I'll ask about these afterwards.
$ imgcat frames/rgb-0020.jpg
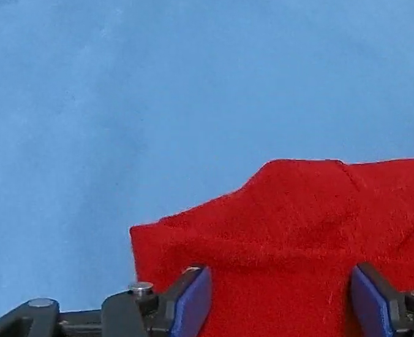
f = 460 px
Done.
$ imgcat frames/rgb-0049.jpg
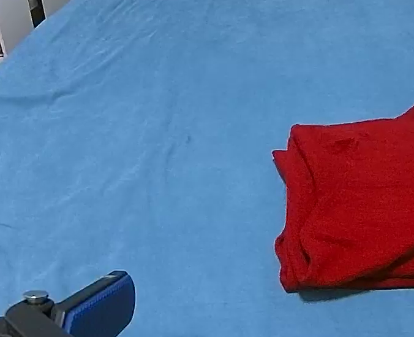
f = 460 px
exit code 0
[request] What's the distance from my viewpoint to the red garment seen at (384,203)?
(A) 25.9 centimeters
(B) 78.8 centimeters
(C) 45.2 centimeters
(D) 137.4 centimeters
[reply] C
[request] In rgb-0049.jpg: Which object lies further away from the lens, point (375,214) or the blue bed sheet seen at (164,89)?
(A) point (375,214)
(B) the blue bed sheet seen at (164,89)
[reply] B
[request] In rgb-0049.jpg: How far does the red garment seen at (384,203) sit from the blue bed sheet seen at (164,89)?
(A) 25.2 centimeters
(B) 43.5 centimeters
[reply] B
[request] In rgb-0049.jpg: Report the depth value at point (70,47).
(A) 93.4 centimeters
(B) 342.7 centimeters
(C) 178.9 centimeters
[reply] A
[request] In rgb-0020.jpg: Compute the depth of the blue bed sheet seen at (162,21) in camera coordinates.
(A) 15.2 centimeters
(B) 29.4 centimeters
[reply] B
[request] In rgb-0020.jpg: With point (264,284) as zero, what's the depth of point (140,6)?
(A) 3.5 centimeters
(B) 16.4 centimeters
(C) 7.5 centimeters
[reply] B
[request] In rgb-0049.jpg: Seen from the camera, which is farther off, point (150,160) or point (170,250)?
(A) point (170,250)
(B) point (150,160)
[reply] B
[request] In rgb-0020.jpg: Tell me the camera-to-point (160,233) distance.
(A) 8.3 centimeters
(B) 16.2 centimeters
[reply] B
